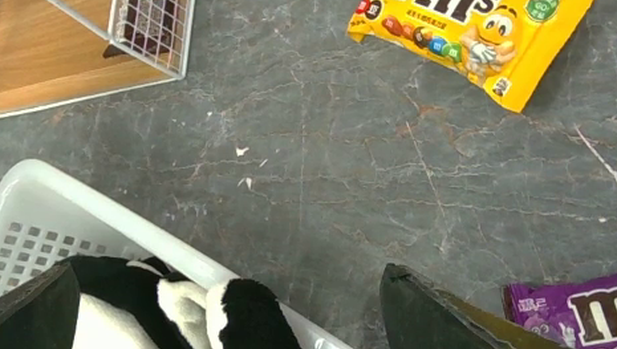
Q: Depth to the spot at pixel (72, 121), please.
A: 52.1 cm
Q: For my depth test, please say which of the spot at pixel (81, 114) and the spot at pixel (576, 232) is the farther object.
A: the spot at pixel (81, 114)
Q: What's the depth of the spot at pixel (97, 178) in this frame?
A: 48.4 cm
Q: Compare the depth of the spot at pixel (275, 263) and the spot at pixel (171, 297); which is closer to the camera?
A: the spot at pixel (171, 297)
Q: How far into the scene is the spot at pixel (118, 242), counting from the camera?
A: 43.1 cm
Q: how far is it the spot at pixel (275, 263) to the spot at pixel (97, 178)
A: 20.1 cm
Q: Could you work out the distance between the spot at pixel (81, 114) and the spot at pixel (118, 242)?
A: 15.1 cm
